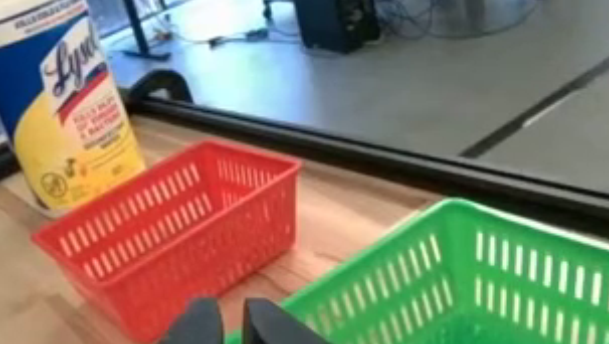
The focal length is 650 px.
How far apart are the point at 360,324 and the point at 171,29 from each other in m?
4.17

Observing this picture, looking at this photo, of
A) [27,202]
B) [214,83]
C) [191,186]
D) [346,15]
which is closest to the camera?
[191,186]

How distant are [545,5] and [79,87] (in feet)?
10.06

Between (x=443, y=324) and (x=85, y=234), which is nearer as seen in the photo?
(x=443, y=324)

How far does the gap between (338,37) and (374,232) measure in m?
2.88

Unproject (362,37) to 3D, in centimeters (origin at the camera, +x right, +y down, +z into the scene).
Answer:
(25.5, -63.2, 326.4)

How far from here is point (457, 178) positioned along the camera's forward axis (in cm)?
44.1

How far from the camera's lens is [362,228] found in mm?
439

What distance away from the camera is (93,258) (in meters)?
0.43

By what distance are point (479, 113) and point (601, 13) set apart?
3.174 feet

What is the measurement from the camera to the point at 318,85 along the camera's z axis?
3.02 m

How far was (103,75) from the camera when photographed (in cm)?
53.9

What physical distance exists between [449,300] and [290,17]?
12.498 ft

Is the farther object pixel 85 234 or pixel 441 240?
pixel 85 234

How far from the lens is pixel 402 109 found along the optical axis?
2543mm

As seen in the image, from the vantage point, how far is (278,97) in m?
2.98

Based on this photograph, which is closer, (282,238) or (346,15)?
(282,238)

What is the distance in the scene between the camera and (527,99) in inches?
94.05

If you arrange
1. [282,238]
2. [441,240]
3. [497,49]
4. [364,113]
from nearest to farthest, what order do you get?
[441,240] → [282,238] → [364,113] → [497,49]

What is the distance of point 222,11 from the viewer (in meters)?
4.42

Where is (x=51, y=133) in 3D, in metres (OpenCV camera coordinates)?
(-0.206, -0.032, 0.513)

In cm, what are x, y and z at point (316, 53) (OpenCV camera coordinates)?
(4.3, -59.5, 344.0)

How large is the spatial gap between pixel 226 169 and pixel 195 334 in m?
0.39
